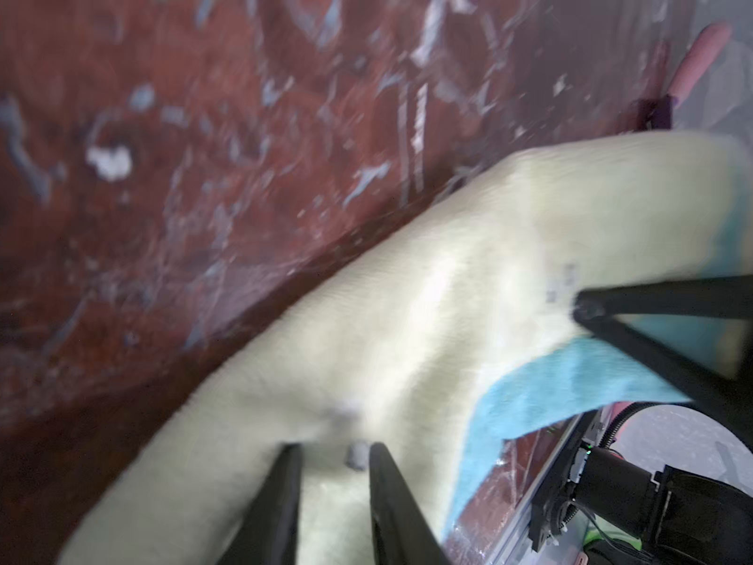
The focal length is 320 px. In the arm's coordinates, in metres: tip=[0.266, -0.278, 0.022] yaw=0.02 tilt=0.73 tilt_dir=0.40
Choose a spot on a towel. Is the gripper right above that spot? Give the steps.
Towel: at (436, 346)
Spot straight below the gripper: (330, 465)
Gap right in the image ≈ 0.041 m
Gap up in the image ≈ 0.027 m
Image right, in the arm's axes = (cos(yaw), sin(yaw)) = (cos(0.02), sin(0.02)) = (1.000, 0.020)
Image up, in the arm's axes = (-sin(yaw), cos(yaw)) = (-0.020, 1.000)
Move = gap right · image right + gap up · image up = 0.041 · (1.000, 0.020) + 0.027 · (-0.020, 1.000) = (0.040, 0.028) m
Goal = tip + move = (0.266, -0.278) + (0.040, 0.028) = (0.306, -0.250) m
Distance to move = √(0.040² + 0.028²) = 0.049 m
Lined up (within 0.02 m)? 0.049 ≥ 0.02, so no
